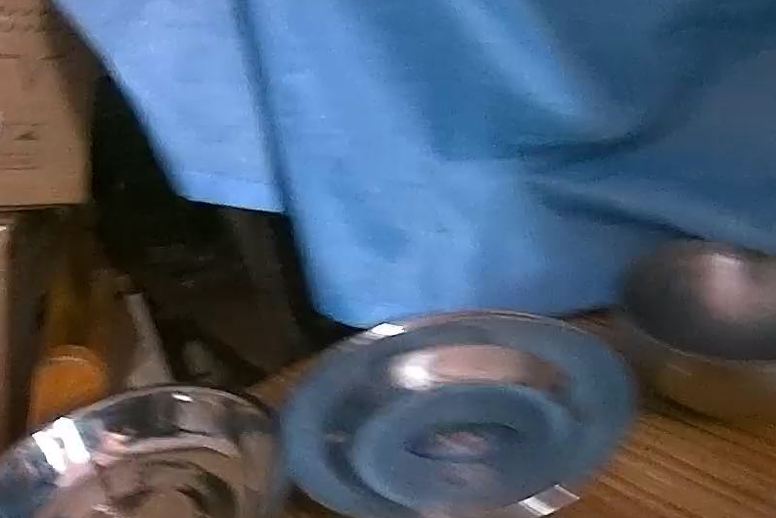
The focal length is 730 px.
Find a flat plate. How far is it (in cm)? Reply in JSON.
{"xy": [464, 420], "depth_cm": 34.2}
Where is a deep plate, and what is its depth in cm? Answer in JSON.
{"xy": [129, 491], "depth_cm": 34.2}
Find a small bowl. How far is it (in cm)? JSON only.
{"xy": [748, 323], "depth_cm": 31.9}
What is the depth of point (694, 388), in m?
0.28
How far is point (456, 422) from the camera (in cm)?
34.4
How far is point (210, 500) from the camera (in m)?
0.32
